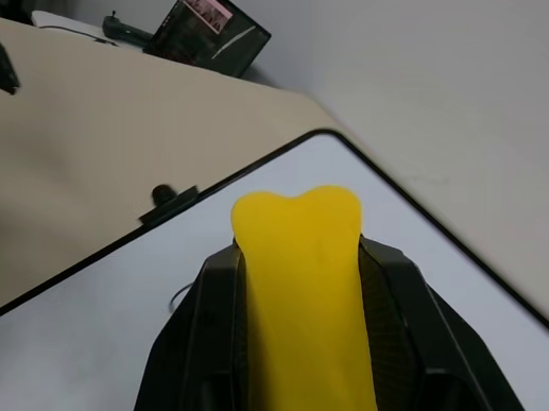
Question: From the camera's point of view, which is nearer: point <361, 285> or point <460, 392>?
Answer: point <460, 392>

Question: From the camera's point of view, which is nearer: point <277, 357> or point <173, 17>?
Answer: point <277, 357>

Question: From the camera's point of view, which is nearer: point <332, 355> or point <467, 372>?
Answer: point <467, 372>

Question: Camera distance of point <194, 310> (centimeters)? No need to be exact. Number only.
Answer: 7

